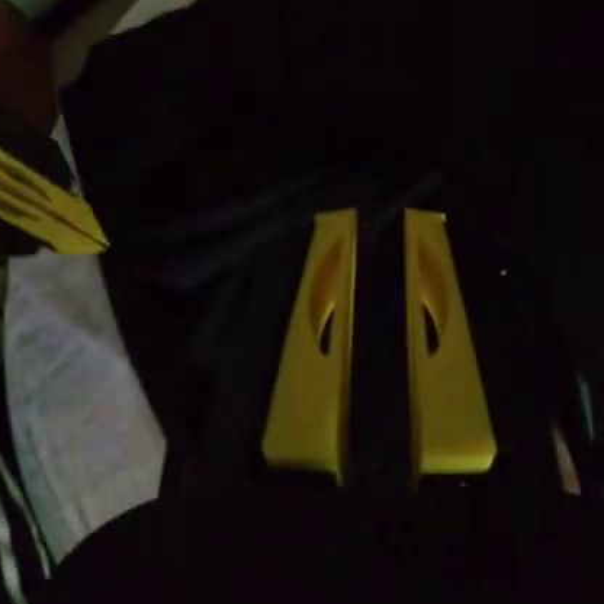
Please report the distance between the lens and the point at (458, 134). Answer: 25.5 centimetres.
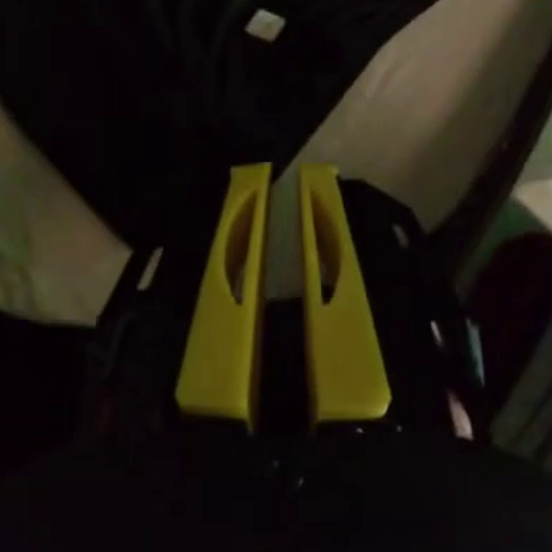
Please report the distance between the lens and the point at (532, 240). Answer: 24.4 centimetres.
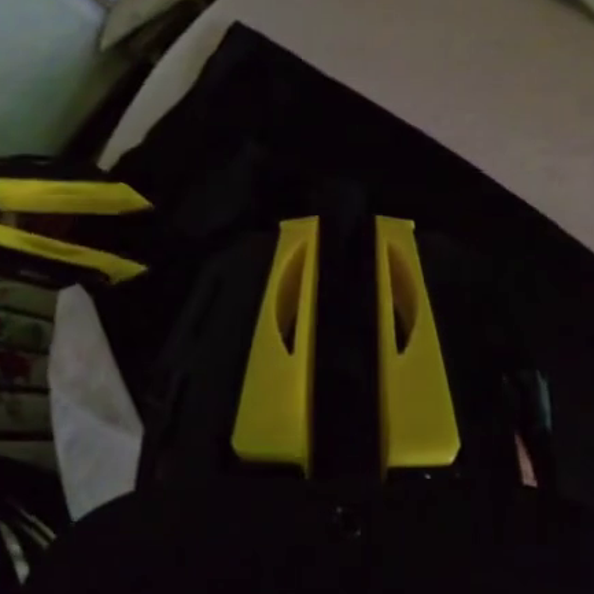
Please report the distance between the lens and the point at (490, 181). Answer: 25.3 centimetres.
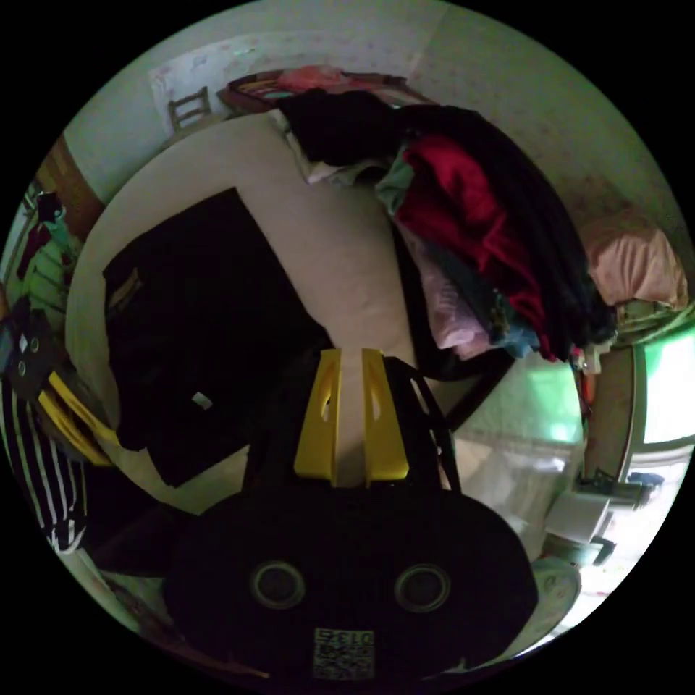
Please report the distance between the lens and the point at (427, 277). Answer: 31.3 centimetres.
